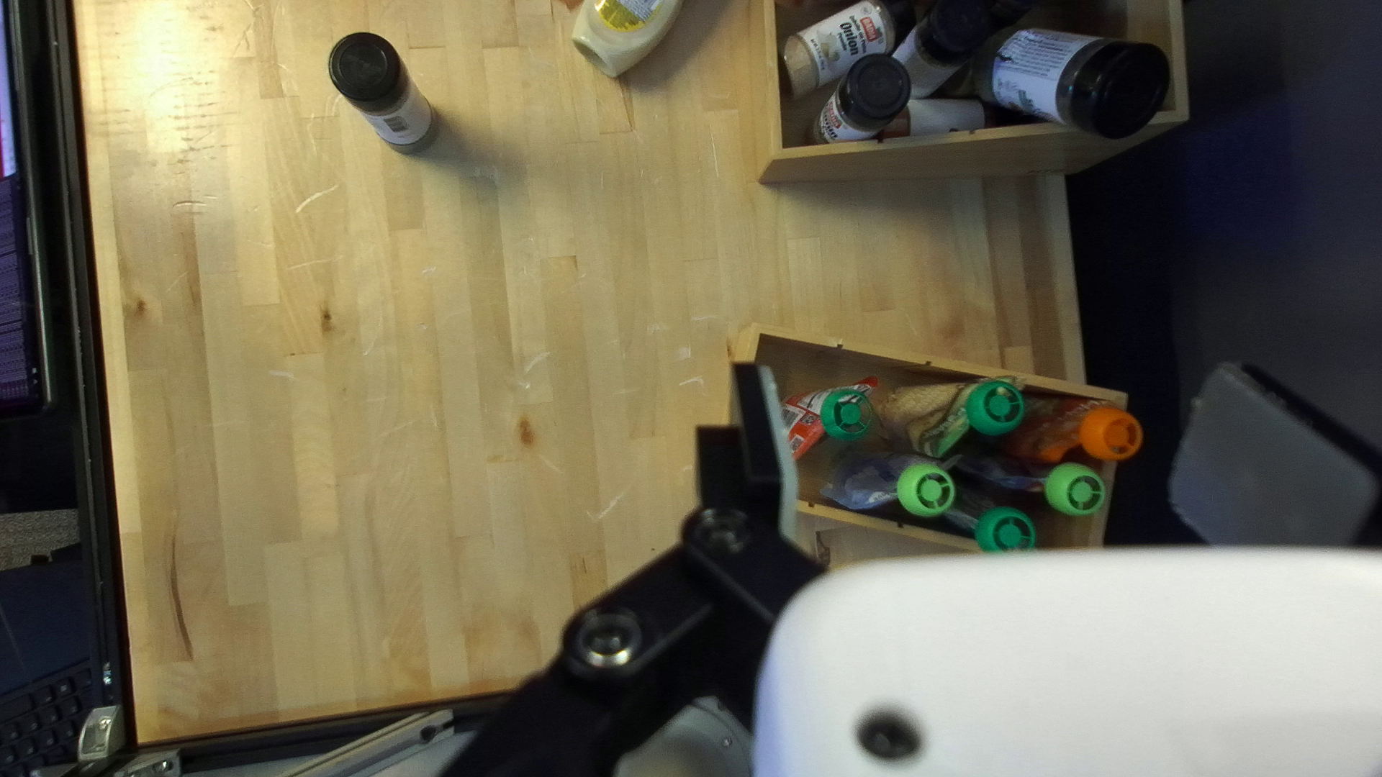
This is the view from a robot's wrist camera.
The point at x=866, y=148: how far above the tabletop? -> ~0.080 metres
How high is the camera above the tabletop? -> ~0.598 metres
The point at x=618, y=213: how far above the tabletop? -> ~0.000 metres
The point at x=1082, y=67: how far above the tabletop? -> ~0.168 metres
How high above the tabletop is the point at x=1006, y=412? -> ~0.172 metres
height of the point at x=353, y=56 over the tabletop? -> ~0.109 metres
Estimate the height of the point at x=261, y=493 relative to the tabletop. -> ~0.000 metres
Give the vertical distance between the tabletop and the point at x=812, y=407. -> ~0.016 metres
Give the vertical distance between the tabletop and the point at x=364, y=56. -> ~0.110 metres
